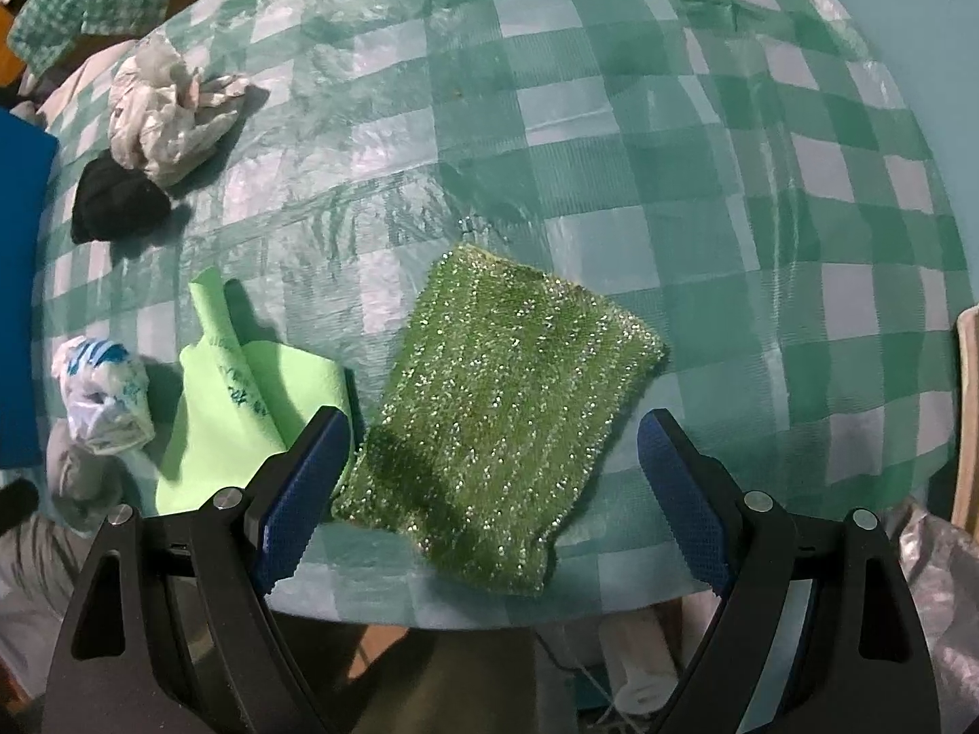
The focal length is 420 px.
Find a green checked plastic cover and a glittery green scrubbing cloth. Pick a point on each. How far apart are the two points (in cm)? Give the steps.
Green checked plastic cover: at (580, 103), depth ≈ 15.0 cm
Glittery green scrubbing cloth: at (505, 402), depth ≈ 13.0 cm
Gap across the image ≈ 11.4 cm
Depth gap = 15.0 - 13.0 = 2.0 cm
Distance = √(gap across the image² + depth gap²) = √(11.4² + 2.0²) = 11.6 cm
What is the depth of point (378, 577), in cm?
13.3
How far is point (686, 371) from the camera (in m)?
0.133
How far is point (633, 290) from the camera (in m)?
0.139
